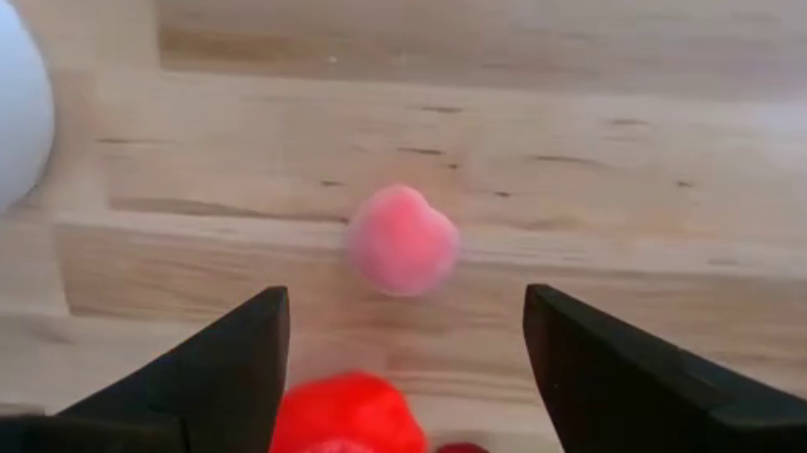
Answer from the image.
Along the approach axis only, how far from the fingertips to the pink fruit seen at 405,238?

Approx. 4.6 cm.

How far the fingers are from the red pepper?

Approx. 7.1 cm.

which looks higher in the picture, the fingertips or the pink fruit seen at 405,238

The pink fruit seen at 405,238.

